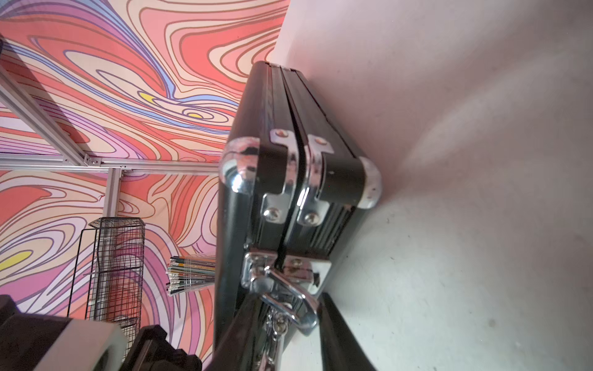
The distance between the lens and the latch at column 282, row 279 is 3.8 inches.
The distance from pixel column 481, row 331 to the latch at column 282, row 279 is 3.6 inches.
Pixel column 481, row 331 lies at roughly 3.7 inches from the camera.
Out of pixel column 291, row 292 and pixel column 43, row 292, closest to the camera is pixel column 291, row 292.
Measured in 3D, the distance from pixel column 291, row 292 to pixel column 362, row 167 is 2.5 inches.
